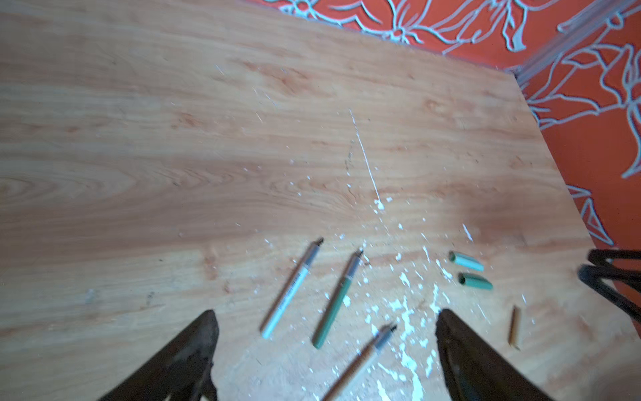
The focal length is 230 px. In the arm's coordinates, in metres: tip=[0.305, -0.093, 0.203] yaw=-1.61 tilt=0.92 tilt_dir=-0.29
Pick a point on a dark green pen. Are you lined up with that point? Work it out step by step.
Dark green pen: pixel (336, 300)
Spot straight below the gripper: (272, 308)
Gap right in the picture ≈ 0.076 m
Gap up in the picture ≈ 0.007 m
Picture right, in the arm's axes = (cos(yaw), sin(yaw)) = (cos(-1.61), sin(-1.61)) = (-0.039, -0.999)
Picture up, in the arm's axes = (-sin(yaw), cos(yaw)) = (0.999, -0.039)
Move = gap right × picture right + gap up × picture up = 0.076 × (-0.039, -0.999) + 0.007 × (0.999, -0.039) = (0.004, -0.076) m
New position = tip + move = (0.305, -0.093) + (0.004, -0.076) = (0.309, -0.169) m
Length of the move = √(0.004² + (-0.076)²) = 0.076 m
Lined up (within 0.02 m)? 0.076 ≥ 0.02, so no
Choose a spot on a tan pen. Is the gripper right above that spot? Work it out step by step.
Tan pen: pixel (361, 358)
Spot straight below the gripper: (272, 308)
Gap right in the picture ≈ 0.109 m
Gap up in the picture ≈ -0.054 m
Picture right, in the arm's axes = (cos(yaw), sin(yaw)) = (cos(-1.61), sin(-1.61)) = (-0.039, -0.999)
Picture up, in the arm's axes = (-sin(yaw), cos(yaw)) = (0.999, -0.039)
Move = gap right × picture right + gap up × picture up = 0.109 × (-0.039, -0.999) + (-0.054) × (0.999, -0.039) = (-0.058, -0.107) m
New position = tip + move = (0.305, -0.093) + (-0.058, -0.107) = (0.247, -0.200) m
Length of the move = √((-0.058)² + (-0.107)²) = 0.122 m
Lined up (within 0.02 m)? 0.122 ≥ 0.02, so no
